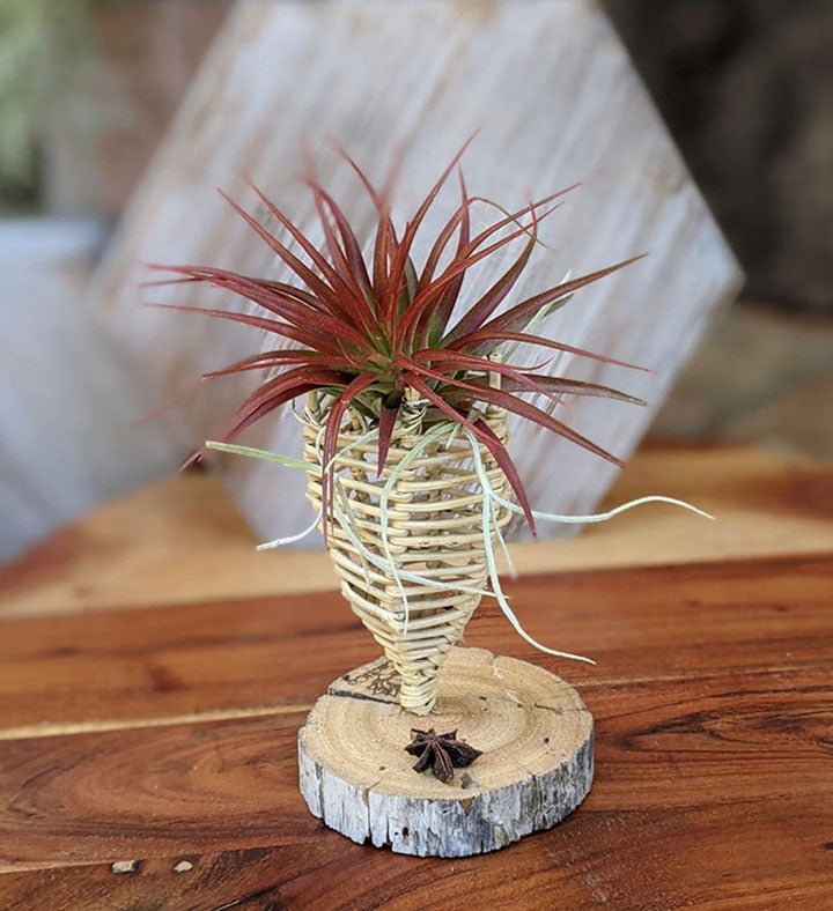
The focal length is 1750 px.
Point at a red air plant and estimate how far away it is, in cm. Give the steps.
Pixel: (399, 324)
Edge pixels: (163, 282), (632, 365)
Size in pixels = √((632 - 163)² + (365 - 282)²) = 476 px
True size ≈ 15.8 cm
Depth = focal length · true size / size in pixels = 1750 · 15.8 / 476 = 58.1 cm
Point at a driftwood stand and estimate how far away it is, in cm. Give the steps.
Pixel: (477, 793)
Edge pixels: (301, 770), (590, 745)
Size in pixels = √((590 - 301)² + (770 - 745)²) = 290 px
True size ≈ 10.1 cm
Depth = focal length · true size / size in pixels = 1750 · 10.1 / 290 = 60.9 cm
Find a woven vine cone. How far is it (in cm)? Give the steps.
Pixel: (412, 537)
Edge pixels: (403, 405), (430, 708)
Size in pixels = √((430 - 403)² + (708 - 405)²) = 304 px
True size ≈ 10.3 cm
Depth = focal length · true size / size in pixels = 1750 · 10.3 / 304 = 59.3 cm
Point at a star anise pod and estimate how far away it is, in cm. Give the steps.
Pixel: (440, 753)
Edge pixels: (407, 745), (473, 761)
Size in pixels = √((473 - 407)² + (761 - 745)²) = 68 px
True size ≈ 2.3 cm
Depth = focal length · true size / size in pixels = 1750 · 2.3 / 68 = 59.2 cm
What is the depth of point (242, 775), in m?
0.655
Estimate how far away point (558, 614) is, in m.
0.774
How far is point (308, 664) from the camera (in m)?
0.747
